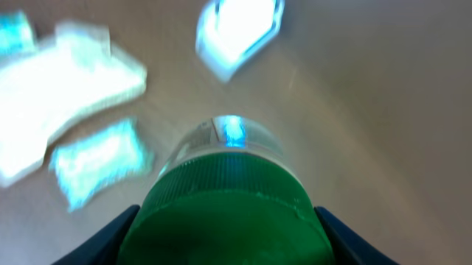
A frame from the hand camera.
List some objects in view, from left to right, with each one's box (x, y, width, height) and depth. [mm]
- light blue packet: [49, 119, 104, 92]; 328 mm
- white plastic container: [195, 0, 90, 82]; 369 mm

